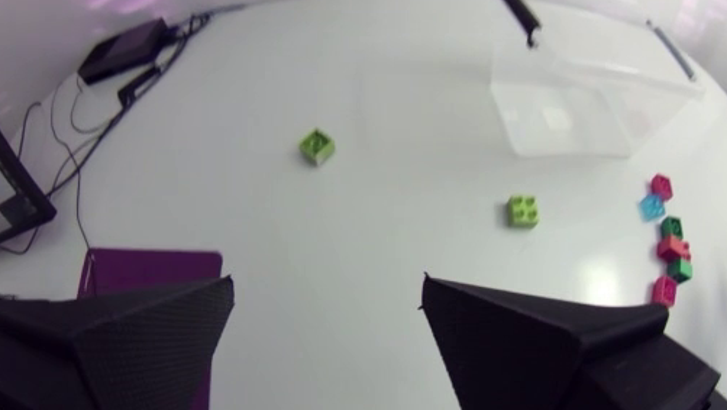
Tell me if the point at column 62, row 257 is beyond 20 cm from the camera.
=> yes
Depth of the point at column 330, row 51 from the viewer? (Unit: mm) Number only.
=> 503
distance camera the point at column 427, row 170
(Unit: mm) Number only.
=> 388
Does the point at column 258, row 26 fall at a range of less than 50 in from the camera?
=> yes
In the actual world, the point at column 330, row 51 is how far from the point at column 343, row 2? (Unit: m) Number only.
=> 0.177
